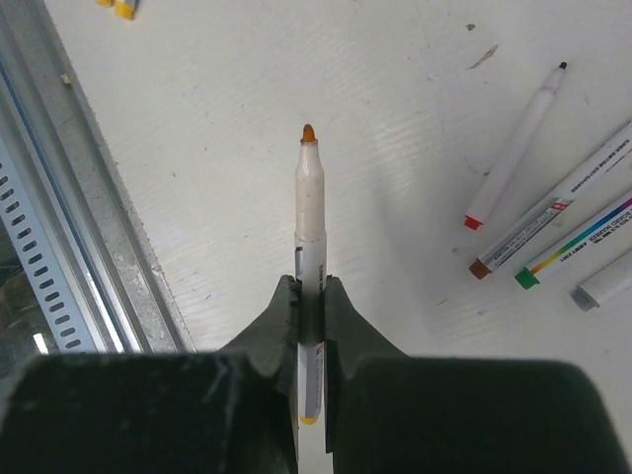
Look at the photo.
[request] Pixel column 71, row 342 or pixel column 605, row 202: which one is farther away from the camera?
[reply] pixel column 71, row 342
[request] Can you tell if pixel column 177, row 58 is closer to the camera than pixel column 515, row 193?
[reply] no
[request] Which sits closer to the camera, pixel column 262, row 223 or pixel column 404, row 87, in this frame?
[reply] pixel column 404, row 87
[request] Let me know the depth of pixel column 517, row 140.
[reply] roughly 0.187 m
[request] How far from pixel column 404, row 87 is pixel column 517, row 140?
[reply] roughly 0.063 m
